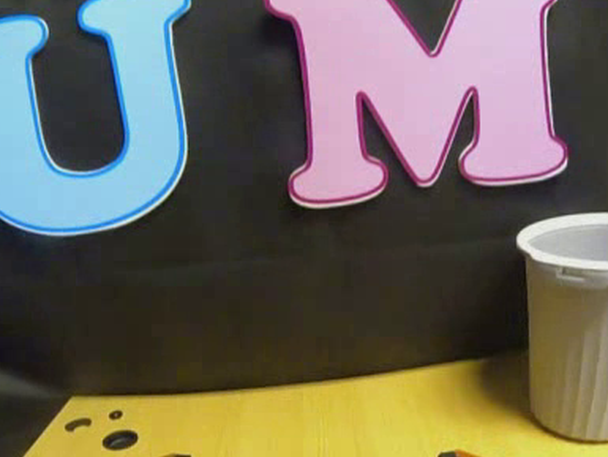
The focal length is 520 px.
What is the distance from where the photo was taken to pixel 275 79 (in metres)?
0.51

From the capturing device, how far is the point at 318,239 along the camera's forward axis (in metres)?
0.58

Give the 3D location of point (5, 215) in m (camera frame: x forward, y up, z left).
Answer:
(0.532, 0.018, 0.358)

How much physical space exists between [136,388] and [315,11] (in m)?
0.59

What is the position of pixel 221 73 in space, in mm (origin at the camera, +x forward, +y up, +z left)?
(508, 187, 87)

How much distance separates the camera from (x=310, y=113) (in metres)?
0.52

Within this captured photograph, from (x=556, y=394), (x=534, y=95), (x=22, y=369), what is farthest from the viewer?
(x=22, y=369)

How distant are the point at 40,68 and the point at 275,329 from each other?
1.485 ft

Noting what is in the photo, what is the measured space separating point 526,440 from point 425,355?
7.90 inches

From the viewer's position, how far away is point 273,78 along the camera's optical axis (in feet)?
1.68

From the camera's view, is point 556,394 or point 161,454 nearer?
point 556,394

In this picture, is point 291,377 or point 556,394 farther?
point 291,377

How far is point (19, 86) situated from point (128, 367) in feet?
1.41

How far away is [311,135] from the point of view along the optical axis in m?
0.53

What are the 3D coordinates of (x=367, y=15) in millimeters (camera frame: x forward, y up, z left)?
(492, 258, -67)

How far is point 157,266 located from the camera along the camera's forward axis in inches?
22.73

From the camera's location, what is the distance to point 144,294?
59.0cm

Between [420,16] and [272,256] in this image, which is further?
[272,256]

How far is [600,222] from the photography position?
1.775 ft

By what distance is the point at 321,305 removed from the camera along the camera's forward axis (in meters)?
0.61

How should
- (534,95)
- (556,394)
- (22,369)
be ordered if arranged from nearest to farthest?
(556,394) < (534,95) < (22,369)

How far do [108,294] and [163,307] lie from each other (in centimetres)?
7.2

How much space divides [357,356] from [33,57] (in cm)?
57.4
